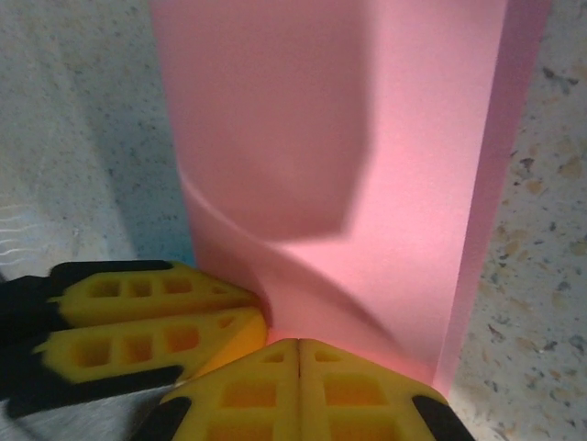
If I'm looking through this camera, how far away is the spot at pixel (329, 149)?
0.086 m

How far away does the spot at pixel (522, 77) sit from the point where this was shot?
0.072 m

So which is further, the spot at pixel (527, 112) or the spot at pixel (159, 237)?
the spot at pixel (159, 237)

